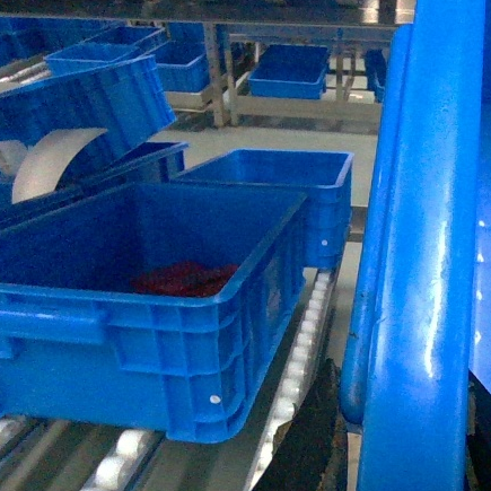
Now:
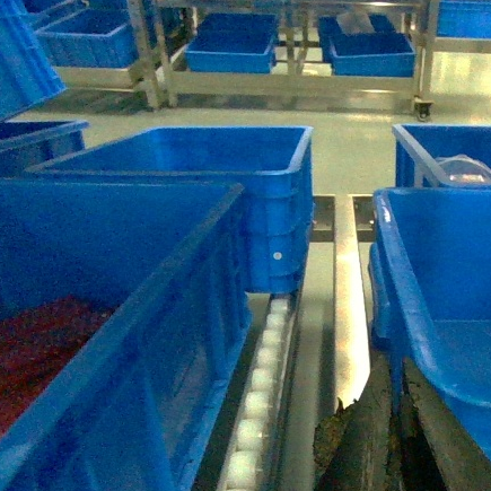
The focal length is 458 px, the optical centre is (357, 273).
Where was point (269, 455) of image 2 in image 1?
[315, 352]
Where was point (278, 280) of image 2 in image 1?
[323, 259]
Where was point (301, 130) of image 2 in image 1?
[346, 155]
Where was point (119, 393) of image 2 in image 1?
[256, 284]
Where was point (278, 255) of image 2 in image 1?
[324, 242]
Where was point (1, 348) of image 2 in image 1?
[160, 284]
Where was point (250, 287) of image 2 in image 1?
[305, 263]
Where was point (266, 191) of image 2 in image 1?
[320, 198]
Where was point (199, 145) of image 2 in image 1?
[268, 163]
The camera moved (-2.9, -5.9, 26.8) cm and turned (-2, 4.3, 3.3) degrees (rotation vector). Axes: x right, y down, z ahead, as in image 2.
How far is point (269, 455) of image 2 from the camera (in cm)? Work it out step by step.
Same point in image 1: (315, 352)
Lens distortion: small
Corrected for the turn = (315, 352) rotated by (2, -4.3, -3.3) degrees = (285, 340)
Parallax in y = 340 − 455 = -115 px
Pixels from centre = 340 − 273 = 67 px
Depth = (focal length × move down − pixels from centre × move ahead) ÷ parallax = (458 × (-5.9) − 67 × 26.8) ÷ (-115) = (-2702.2 − 1795.6) ÷ (-115) = -4497.8 ÷ (-115) = 39.1 cm
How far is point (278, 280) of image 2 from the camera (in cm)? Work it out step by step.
Same point in image 1: (323, 259)
Lens distortion: small
Corrected for the turn = (323, 259) rotated by (2, -4.3, -3.3) degrees = (287, 246)
Parallax in y = 246 − 280 = -34 px
Pixels from centre = 246 − 273 = -27 px
Depth = (focal length × move down − pixels from centre × move ahead) ÷ parallax = (458 × (-5.9) − (-27) × 26.8) ÷ (-34) = (-2702.2 − (-723.6)) ÷ (-34) = -1978.6 ÷ (-34) = 58.2 cm
